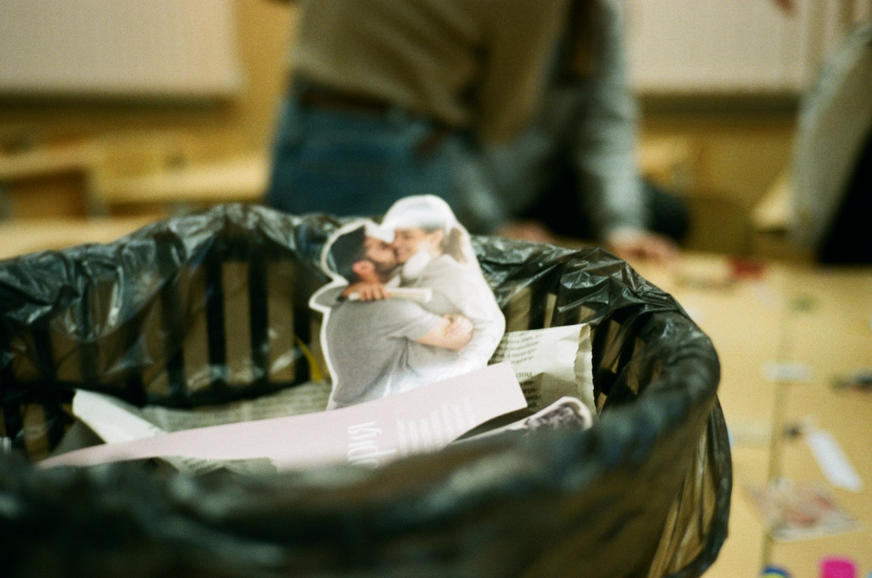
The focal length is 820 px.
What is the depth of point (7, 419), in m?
0.84
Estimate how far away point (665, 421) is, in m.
0.59
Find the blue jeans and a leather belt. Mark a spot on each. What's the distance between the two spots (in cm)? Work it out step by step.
Blue jeans: pixel (355, 161), depth ≈ 171.9 cm
Leather belt: pixel (340, 100), depth ≈ 170.2 cm
Gap in the image plane ≈ 12.5 cm
Depth gap = 171.9 - 170.2 = 1.7 cm
Distance = √(gap in the image plane² + depth gap²) = √(12.5² + 1.7²) = 12.6 cm
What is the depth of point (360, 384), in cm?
81.2
